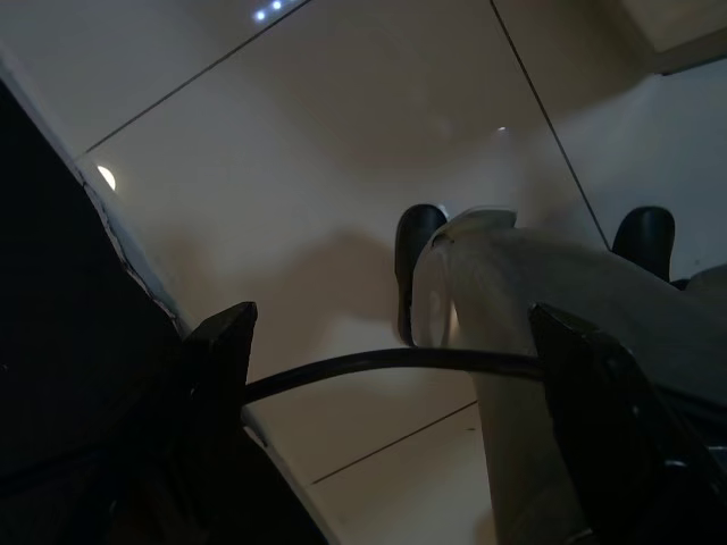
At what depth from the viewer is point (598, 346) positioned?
0.276 ft

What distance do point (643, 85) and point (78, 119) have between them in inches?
27.37

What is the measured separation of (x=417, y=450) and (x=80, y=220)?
56.1 cm

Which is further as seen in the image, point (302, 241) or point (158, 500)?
point (302, 241)

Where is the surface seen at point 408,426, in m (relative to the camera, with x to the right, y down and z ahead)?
(0.059, 0.231, 0.668)

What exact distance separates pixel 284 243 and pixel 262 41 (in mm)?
250

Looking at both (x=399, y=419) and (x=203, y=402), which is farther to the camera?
(x=399, y=419)

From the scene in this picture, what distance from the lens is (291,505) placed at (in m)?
0.682

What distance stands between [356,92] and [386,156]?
85 millimetres

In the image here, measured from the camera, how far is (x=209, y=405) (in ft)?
0.265

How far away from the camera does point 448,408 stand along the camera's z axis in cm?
65.5

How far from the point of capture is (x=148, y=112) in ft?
1.928

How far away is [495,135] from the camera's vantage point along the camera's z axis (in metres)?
0.570

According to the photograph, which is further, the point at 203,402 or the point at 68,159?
the point at 68,159

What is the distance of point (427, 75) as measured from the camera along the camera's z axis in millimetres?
559

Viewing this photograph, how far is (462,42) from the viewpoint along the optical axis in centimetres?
55.0

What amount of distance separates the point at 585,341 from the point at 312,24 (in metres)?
0.566

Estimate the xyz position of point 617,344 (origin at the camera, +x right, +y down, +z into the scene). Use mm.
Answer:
(46, 14, 84)

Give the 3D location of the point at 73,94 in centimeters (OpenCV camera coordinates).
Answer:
(-37.0, -21.6, 58.0)

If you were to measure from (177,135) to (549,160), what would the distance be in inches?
18.47

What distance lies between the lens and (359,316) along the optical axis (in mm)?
628
